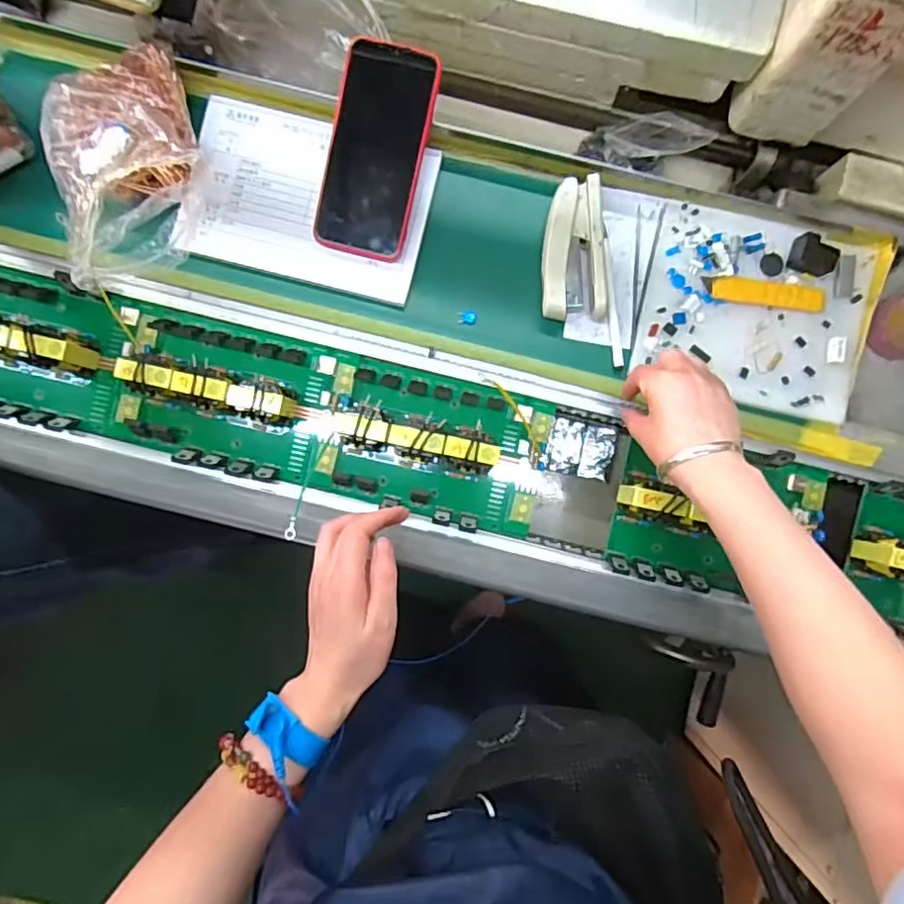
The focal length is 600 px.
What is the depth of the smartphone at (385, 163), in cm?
49.3
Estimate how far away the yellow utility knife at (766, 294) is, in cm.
50.4
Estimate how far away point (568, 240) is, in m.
0.489
